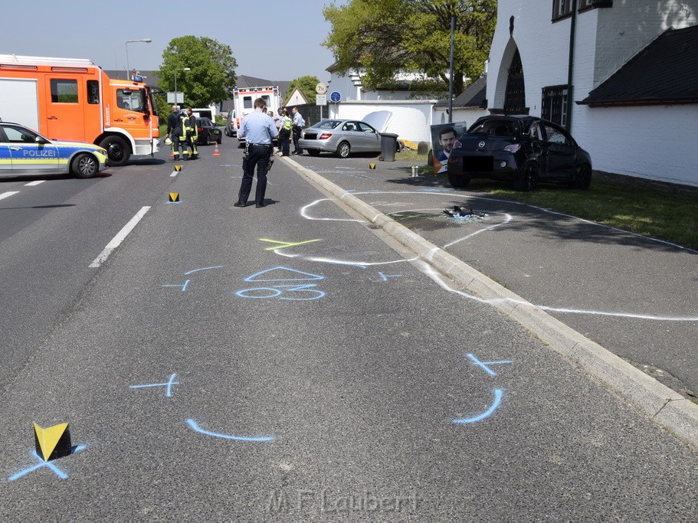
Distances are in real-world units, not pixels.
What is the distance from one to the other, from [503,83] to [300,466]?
27085mm

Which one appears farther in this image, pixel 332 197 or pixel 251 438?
pixel 332 197

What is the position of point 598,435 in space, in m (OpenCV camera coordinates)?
(1.31, 0.92, 3.87)

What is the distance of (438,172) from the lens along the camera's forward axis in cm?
1821

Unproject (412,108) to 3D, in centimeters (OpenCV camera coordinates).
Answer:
(344, -829, 3972)

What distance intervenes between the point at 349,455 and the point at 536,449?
3.10ft

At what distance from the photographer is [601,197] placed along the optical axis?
14.5 m

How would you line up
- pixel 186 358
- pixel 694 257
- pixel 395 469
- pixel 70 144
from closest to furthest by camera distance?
pixel 395 469 < pixel 186 358 < pixel 694 257 < pixel 70 144

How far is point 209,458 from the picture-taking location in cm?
359

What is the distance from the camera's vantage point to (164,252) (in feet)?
29.2

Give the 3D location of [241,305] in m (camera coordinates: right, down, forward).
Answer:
(-0.95, 0.39, 6.47)

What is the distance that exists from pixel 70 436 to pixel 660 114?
16.1m

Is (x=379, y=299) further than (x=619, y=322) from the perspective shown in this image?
Yes

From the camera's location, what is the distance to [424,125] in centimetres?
3941

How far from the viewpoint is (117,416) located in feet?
13.4

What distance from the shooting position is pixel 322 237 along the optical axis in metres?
9.90

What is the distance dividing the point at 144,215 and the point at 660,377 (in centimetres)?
950

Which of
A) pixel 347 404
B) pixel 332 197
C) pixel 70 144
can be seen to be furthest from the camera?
pixel 70 144

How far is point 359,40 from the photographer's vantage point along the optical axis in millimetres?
41506

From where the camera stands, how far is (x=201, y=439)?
380 centimetres

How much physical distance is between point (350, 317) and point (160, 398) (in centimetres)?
211

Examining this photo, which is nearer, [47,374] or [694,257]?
[47,374]

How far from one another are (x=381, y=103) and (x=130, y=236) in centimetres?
3279
